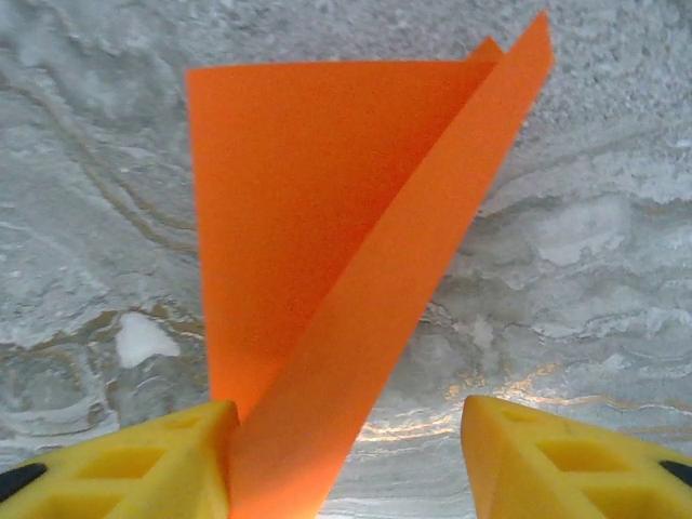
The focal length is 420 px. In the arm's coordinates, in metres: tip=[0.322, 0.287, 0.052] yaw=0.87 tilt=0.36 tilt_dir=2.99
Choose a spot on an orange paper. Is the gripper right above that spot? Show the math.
Orange paper: pixel (344, 175)
Spot straight below the gripper: (352, 419)
Offset right in the image ≈ -0.005 m
Offset up in the image ≈ 0.054 m
Image right, in the arm's axes = (cos(yaw), sin(yaw)) = (cos(0.87), sin(0.87)) = (0.645, 0.764)
Image up, in the arm's axes = (-sin(yaw), cos(yaw)) = (-0.764, 0.645)
Move = offset right × image right + offset up × image up = -0.005 × (0.645, 0.764) + 0.054 × (-0.764, 0.645) = (-0.044, 0.031) m
Target = tip + move = (0.322, 0.287) + (-0.044, 0.031) = (0.278, 0.318) m
Length of the move = √((-0.044)² + 0.031²) = 0.054 m
Lined up (within 0.02 m)? 0.054 ≥ 0.02, so no
